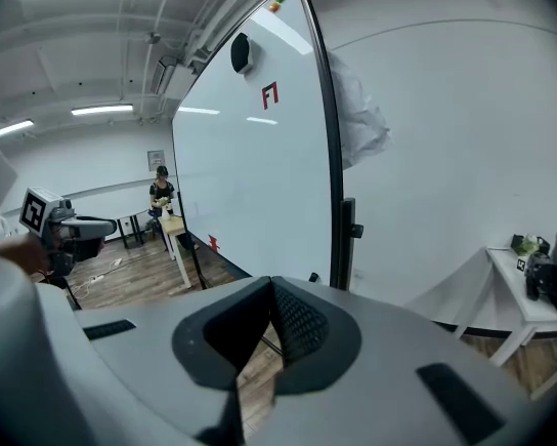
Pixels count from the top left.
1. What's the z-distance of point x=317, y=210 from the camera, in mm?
Depth: 309 mm.
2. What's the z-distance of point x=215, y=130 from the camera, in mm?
Depth: 483 mm.
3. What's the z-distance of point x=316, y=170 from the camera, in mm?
Depth: 282 mm.
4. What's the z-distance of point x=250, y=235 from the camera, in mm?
Depth: 507 mm.
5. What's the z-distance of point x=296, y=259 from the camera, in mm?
Depth: 393 mm.
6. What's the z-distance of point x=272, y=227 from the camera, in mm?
Depth: 417 mm.
